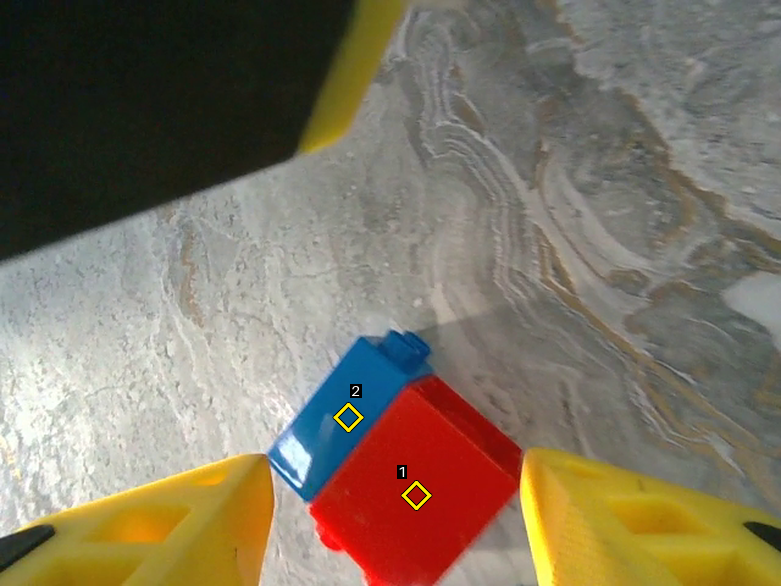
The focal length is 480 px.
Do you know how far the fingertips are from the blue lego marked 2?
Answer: 2.0 centimeters
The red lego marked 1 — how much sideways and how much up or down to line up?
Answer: right: 0.4 centimeters and down: 1.1 centimeters
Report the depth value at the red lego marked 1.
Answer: 10.2 centimeters
